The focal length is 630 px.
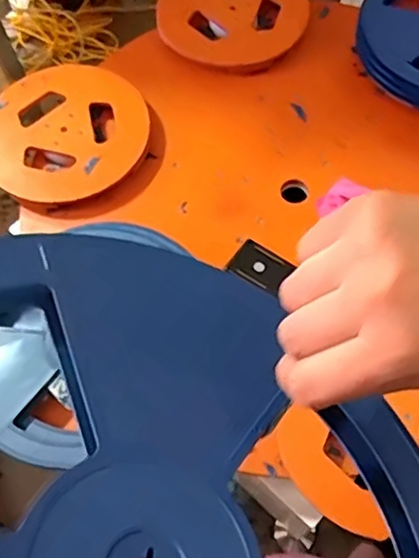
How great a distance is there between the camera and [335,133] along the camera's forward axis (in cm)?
102.2

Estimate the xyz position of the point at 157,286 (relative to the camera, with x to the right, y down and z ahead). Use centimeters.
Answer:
(-2.7, 0.4, 33.1)

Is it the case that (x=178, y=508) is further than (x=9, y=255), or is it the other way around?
(x=9, y=255)

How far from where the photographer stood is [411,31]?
1.018 meters

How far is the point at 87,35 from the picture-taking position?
1.653 metres

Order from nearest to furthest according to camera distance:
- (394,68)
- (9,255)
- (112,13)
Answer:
(9,255) → (394,68) → (112,13)

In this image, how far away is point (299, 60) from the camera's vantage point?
106.2cm

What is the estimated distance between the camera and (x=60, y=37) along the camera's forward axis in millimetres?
1674

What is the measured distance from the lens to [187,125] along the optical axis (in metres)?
1.038

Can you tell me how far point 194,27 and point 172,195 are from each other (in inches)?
12.96

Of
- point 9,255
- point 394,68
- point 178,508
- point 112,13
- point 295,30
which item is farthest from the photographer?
point 112,13

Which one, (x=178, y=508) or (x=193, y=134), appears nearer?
(x=178, y=508)

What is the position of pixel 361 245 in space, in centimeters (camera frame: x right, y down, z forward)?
(6.0, -1.3, 24.8)

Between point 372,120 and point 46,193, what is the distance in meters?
0.537

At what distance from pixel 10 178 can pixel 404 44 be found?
663 mm

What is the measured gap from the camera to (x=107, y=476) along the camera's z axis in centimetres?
26.2

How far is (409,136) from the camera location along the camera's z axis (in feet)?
3.343

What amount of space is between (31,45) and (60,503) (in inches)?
66.11

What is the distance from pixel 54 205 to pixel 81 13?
89.4 centimetres

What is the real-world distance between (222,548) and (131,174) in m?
0.807

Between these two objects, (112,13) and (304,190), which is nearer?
(304,190)

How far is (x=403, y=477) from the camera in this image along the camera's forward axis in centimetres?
32.2

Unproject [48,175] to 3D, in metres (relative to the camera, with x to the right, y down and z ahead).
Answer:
(-0.252, -0.162, 1.001)
